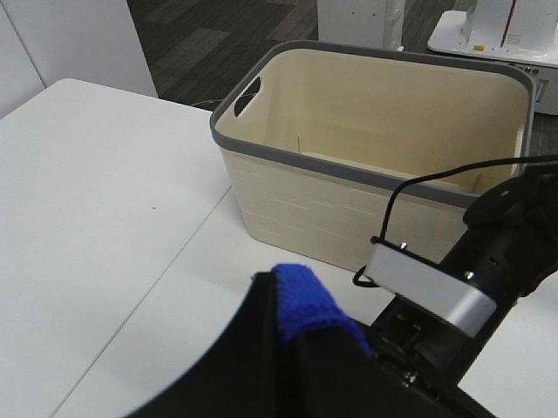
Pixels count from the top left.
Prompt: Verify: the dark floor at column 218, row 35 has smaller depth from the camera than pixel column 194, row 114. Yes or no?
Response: No

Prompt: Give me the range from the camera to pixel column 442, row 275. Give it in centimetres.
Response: 32.0 cm

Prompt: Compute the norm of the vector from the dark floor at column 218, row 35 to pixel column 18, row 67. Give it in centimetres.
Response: 191.4 cm

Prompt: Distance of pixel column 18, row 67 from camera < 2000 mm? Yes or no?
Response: Yes

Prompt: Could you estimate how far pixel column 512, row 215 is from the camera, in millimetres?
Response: 331 mm

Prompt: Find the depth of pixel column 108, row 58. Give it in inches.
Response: 48.4 in

